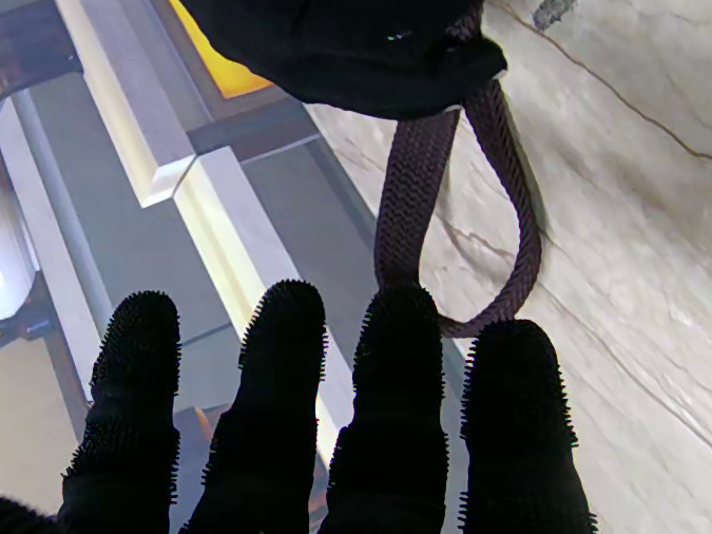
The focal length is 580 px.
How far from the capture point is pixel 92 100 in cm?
52.5

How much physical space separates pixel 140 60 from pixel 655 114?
49.3 cm

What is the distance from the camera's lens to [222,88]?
0.559m

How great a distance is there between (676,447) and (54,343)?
403 millimetres

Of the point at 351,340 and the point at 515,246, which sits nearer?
the point at 515,246

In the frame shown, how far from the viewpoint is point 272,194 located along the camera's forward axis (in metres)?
0.517

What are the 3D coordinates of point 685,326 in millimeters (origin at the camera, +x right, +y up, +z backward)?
(114, -22, -235)

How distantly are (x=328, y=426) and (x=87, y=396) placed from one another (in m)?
0.187

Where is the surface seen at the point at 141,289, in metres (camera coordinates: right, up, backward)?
(-0.178, -0.019, -0.457)

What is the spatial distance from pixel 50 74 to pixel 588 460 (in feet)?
1.819

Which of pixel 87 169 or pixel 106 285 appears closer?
pixel 106 285

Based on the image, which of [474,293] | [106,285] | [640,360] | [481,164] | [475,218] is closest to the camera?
[640,360]

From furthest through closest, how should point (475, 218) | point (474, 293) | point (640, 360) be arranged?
point (474, 293) > point (475, 218) > point (640, 360)

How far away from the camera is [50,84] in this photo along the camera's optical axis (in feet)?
1.726

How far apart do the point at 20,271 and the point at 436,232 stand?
0.338m

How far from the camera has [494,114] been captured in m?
0.271

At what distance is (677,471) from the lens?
11.25 inches

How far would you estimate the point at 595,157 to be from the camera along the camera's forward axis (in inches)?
9.22

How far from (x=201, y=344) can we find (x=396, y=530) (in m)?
0.365

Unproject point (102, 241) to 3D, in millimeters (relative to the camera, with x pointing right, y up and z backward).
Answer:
(-219, 23, -469)

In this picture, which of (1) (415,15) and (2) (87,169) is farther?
(2) (87,169)

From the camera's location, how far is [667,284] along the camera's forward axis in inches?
9.18

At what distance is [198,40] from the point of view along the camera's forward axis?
1.889ft
